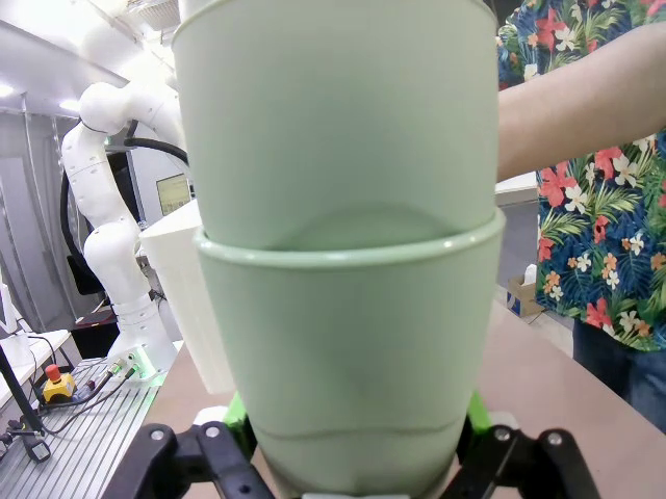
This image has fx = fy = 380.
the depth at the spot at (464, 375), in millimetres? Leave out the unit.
86
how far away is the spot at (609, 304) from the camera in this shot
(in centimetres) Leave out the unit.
48.0
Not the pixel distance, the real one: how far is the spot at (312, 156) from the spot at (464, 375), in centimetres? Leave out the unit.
6.3
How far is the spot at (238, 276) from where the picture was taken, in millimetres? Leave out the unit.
71
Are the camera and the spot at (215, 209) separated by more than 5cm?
yes
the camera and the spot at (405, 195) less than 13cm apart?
yes
